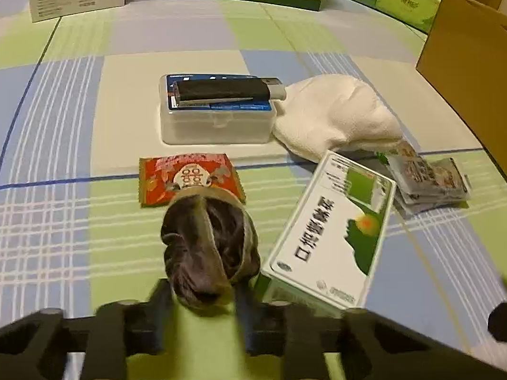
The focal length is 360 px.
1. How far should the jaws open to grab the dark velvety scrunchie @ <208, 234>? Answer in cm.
Maybe 4.1 cm.
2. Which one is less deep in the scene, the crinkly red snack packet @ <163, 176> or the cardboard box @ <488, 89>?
The closer one is the crinkly red snack packet.
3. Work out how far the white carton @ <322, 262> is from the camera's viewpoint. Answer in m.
The white carton @ <322, 262> sits about 0.170 m away.
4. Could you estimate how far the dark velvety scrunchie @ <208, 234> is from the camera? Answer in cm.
Its depth is about 14.8 cm.
